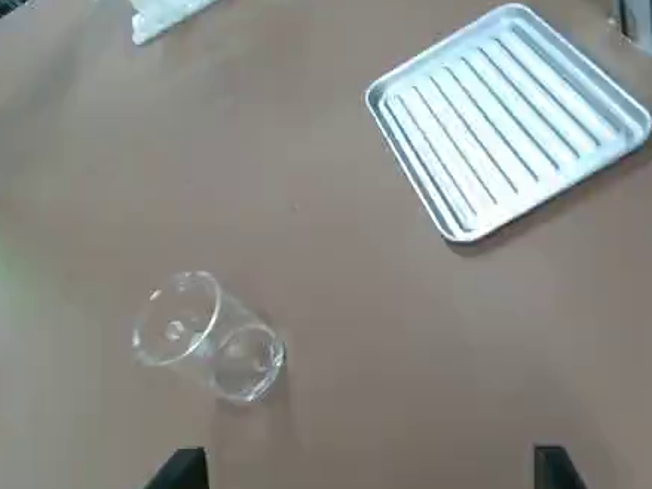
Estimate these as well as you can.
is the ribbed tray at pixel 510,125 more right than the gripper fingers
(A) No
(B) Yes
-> (B) Yes
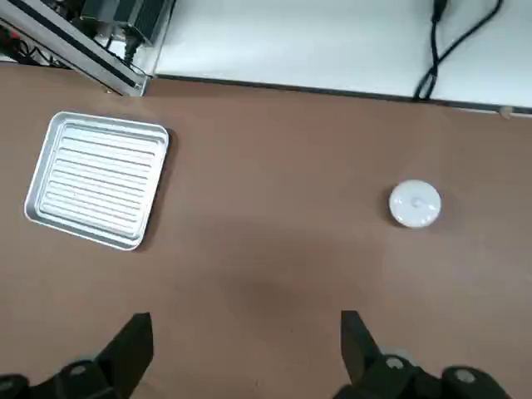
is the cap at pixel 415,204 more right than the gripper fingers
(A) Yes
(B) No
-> (A) Yes
